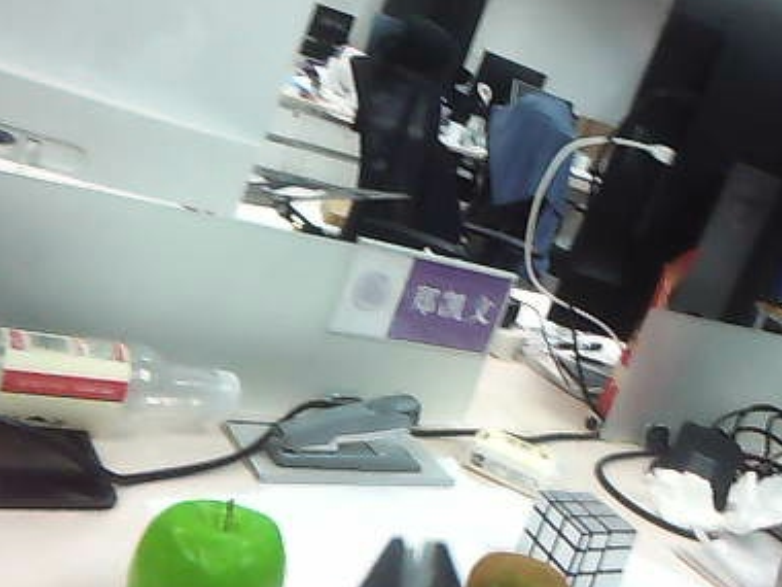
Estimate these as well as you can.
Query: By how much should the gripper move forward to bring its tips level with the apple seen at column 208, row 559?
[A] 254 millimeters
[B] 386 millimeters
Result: [A]
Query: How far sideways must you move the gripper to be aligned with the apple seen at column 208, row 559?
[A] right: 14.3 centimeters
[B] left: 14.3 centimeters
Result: [B]
